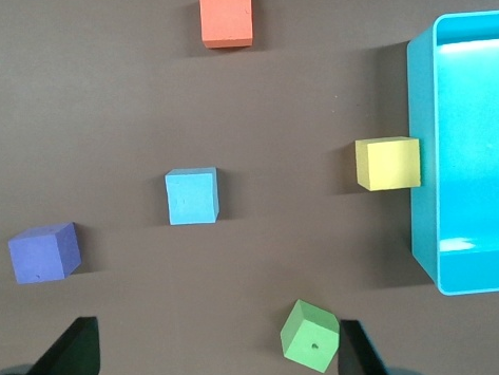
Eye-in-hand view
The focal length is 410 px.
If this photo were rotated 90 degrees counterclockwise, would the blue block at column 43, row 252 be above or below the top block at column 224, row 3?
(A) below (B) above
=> A
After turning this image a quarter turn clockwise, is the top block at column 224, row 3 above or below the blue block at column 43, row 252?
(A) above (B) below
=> B
